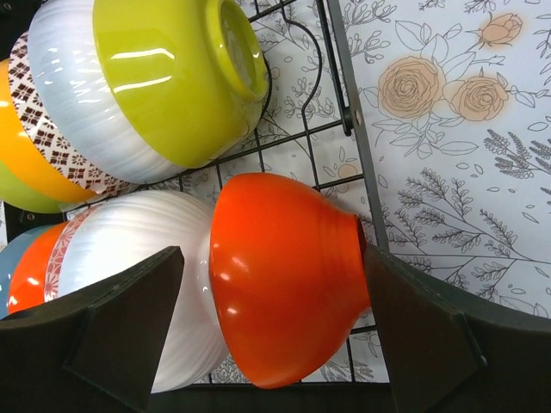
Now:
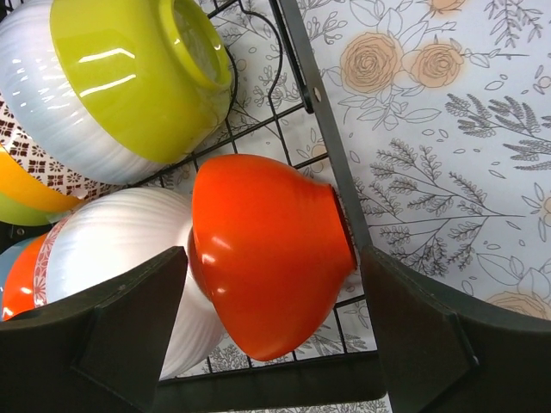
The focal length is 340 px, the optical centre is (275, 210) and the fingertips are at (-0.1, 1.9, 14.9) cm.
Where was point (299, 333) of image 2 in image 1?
[306, 365]
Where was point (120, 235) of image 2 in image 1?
[140, 241]
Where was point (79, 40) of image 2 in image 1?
[121, 36]
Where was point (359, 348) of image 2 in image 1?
[365, 375]
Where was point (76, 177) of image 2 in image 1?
[97, 172]
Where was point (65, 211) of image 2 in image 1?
[79, 202]
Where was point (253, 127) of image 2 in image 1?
[282, 140]
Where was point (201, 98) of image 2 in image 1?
[235, 106]
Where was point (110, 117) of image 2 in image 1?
[140, 116]
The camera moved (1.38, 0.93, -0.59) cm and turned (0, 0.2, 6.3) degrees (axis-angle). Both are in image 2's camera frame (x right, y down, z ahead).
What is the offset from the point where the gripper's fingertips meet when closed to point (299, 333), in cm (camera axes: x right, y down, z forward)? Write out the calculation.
Same point in image 1: (306, 365)
Lens distortion: small
Without the rotation = (306, 365) rotated by (0, -0.2, -6.3) degrees = (322, 361)
Disparity in y = 361 - 333 = 28 px
Pixels from centre = 361 - 210 = 151 px
Depth = (focal length · move down - pixels from centre · move ahead) / disparity = (340 · 0.93 - 151 · (-0.59)) / 28 = (316.2 - (-89.09)) / 28 = 405.29 / 28 = 14.5 cm
Right of the camera = (x - centre x) · depth / focal length = (299 - 275) · 14.5 / 340 = 1.0 cm
Down from the camera = (y - centre y) · depth / focal length = (333 - 210) · 14.5 / 340 = 5.2 cm
Offset = (right, down, depth) - fingertips = (1.0, 5.2, 14.5) - (-0.1, 1.9, 14.9) = (1.1, 3.3, -0.4) cm
Is that point where the fingertips would close? no
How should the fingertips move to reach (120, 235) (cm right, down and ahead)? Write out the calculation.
Same point in image 1: (140, 241)
Lens distortion: small
Without the rotation = (140, 241) rotated by (0, -0.2, -6.3) degrees = (143, 256)
Disparity in x = 143 - 120 = 23 px
Pixels from centre = 143 - 275 = -132 px
Depth = (focal length · move right - pixels from centre · move ahead) / disparity = (340 · 1.38 - (-132) · (-0.59)) / 23 = (469.2 - 77.88) / 23 = 391.32 / 23 = 17.0 cm
Right of the camera = (x - centre x) · depth / focal length = (120 - 275) · 17.0 / 340 = -7.8 cm
Down from the camera = (y - centre y) · depth / focal length = (235 - 210) · 17.0 / 340 = 1.2 cm
Offset = (right, down, depth) - fingertips = (-7.8, 1.2, 17.0) - (-0.1, 1.9, 14.9) = (-7.7, -0.7, 2.1) cm
Is that point where the fingertips would close? no
